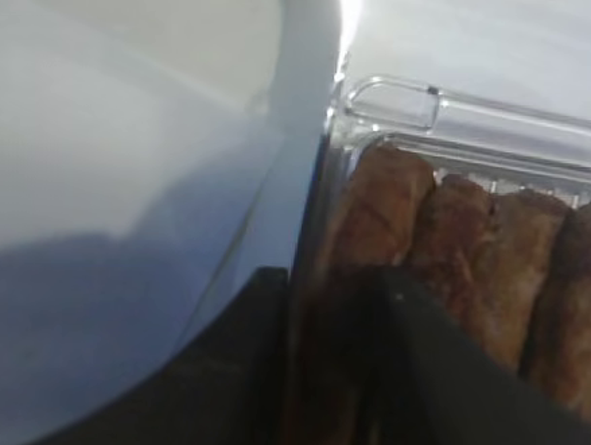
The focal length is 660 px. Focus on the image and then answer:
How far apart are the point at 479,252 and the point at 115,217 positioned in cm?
9.4

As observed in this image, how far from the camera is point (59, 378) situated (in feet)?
0.598

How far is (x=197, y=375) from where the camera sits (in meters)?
0.081

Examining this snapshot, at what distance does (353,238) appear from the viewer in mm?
123

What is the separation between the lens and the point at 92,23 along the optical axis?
0.164 meters

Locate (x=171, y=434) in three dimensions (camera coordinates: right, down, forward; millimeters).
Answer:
(-12, 20, 66)

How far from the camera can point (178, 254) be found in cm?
18.3

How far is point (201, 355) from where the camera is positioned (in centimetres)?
8.7

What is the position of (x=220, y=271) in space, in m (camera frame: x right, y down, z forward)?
(-0.021, 0.014, 0.187)

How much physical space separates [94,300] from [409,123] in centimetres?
9.5

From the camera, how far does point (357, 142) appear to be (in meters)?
0.147

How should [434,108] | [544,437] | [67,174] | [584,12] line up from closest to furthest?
[544,437], [434,108], [67,174], [584,12]

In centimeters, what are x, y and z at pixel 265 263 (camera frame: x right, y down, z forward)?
(-0.8, 1.1, 18.6)

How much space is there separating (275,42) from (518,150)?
0.233ft

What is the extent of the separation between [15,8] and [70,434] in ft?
0.406

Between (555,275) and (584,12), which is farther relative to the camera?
(584,12)

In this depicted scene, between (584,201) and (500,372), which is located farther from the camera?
(584,201)

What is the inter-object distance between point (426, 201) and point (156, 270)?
80 mm

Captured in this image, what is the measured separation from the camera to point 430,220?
5.46 inches

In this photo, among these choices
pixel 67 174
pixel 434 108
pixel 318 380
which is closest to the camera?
pixel 318 380

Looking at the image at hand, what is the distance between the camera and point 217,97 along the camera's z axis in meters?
0.176

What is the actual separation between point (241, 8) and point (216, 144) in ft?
0.121

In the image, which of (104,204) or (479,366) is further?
(104,204)
